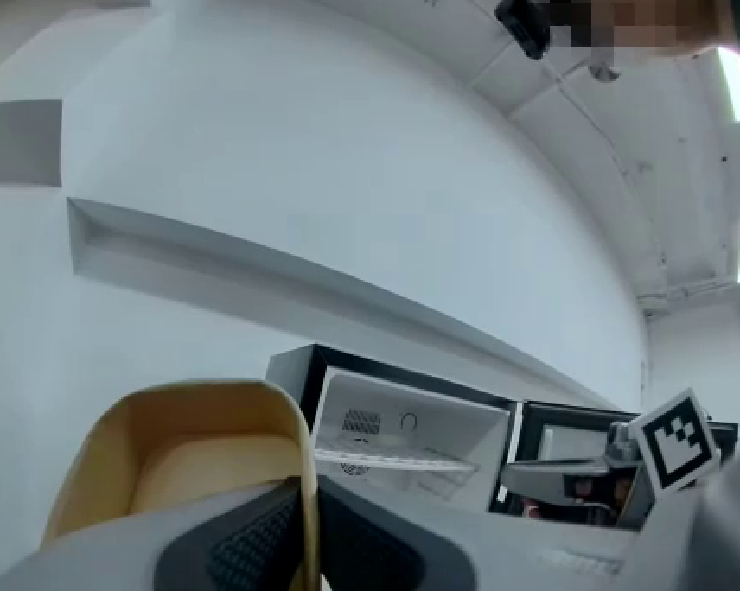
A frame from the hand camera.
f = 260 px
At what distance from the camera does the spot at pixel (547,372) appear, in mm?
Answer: Somewhere near 1209 millimeters.
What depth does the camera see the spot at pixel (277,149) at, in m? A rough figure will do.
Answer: Around 0.66 meters.
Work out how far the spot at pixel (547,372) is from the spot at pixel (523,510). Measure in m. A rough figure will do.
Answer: Best guess: 1.08 meters.
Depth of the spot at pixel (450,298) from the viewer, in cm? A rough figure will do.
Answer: Close to 83 centimeters.
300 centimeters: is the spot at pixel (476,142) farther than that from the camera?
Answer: No
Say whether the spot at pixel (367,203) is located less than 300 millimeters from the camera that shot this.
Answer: No
